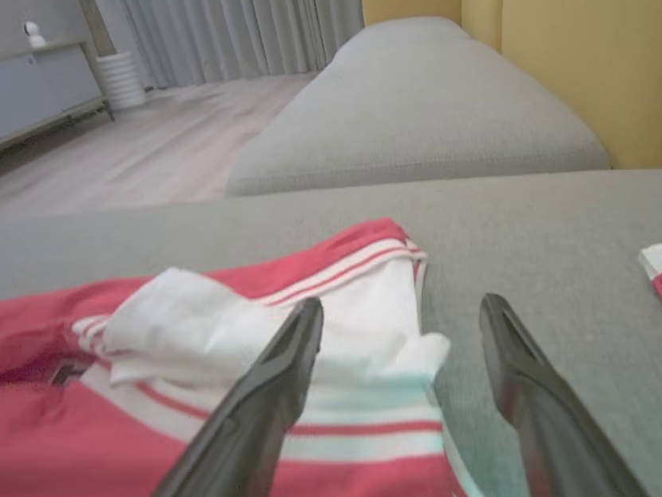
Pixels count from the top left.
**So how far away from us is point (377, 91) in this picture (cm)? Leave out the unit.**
74.0

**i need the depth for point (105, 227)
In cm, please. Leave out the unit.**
38.4

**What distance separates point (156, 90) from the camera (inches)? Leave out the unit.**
151.8

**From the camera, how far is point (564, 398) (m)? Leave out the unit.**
0.066

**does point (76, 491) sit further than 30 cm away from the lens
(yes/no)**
no

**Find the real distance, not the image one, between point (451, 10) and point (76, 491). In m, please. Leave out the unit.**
2.727

